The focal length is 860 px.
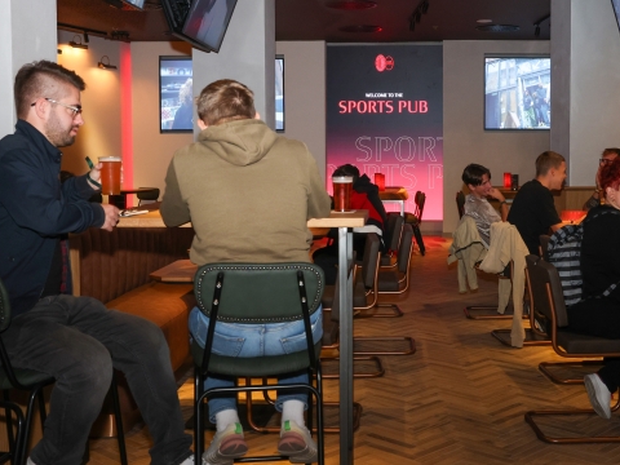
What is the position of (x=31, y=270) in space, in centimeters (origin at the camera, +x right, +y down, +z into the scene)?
(-91, 12, 286)

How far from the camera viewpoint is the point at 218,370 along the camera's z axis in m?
2.83

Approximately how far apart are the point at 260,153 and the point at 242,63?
15.3 feet

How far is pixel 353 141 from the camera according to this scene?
1458 centimetres

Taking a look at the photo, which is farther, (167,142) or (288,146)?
(167,142)

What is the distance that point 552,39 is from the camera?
870cm

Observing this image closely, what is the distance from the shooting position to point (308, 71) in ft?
46.2

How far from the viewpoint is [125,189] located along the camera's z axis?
1366 centimetres

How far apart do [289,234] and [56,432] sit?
954mm

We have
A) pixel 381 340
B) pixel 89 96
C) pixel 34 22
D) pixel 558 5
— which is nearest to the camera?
pixel 34 22

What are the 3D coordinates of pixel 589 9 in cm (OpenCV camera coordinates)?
(262, -209, 802)

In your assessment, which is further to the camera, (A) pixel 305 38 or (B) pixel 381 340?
(A) pixel 305 38

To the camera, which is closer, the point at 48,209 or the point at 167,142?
the point at 48,209

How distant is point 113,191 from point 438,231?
453 inches

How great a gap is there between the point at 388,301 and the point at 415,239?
4.54 m

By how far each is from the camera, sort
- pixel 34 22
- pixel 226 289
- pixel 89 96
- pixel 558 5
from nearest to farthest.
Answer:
pixel 226 289 → pixel 34 22 → pixel 558 5 → pixel 89 96

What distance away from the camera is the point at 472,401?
4724mm

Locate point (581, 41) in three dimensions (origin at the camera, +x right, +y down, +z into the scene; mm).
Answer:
(2556, -1792, 8043)

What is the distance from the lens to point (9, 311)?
258cm

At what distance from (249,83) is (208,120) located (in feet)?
14.3

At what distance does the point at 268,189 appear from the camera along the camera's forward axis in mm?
2843

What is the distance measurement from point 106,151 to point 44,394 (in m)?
9.74

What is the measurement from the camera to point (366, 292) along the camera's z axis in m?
5.12
